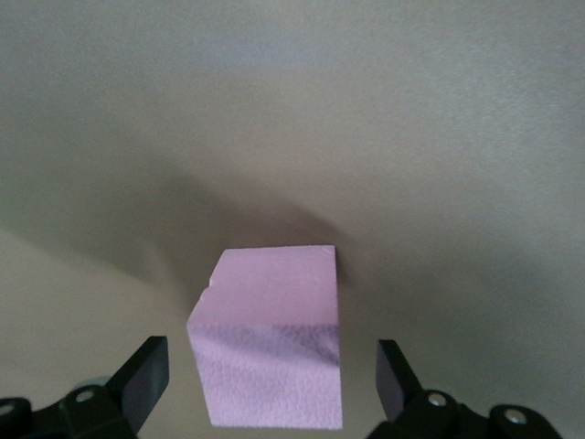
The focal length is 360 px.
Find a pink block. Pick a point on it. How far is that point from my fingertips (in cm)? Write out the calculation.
Where the fingertips would meet: pixel (273, 357), depth ≈ 16.4 cm
Pink block: pixel (262, 326), depth ≈ 13.5 cm
Ahead = object depth − fingertip depth = 13.5 − 16.4 = -2.9 cm
Right of the fingertips ≈ -0.2 cm
Down from the fingertips ≈ -2.3 cm
Distance = √(ahead² + right² + down²) = √((-2.9)² + (-0.2)² + (-2.3)²) = 3.7 cm
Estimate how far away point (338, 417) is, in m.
0.151
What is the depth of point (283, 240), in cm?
18.8
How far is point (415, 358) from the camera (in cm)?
21.2
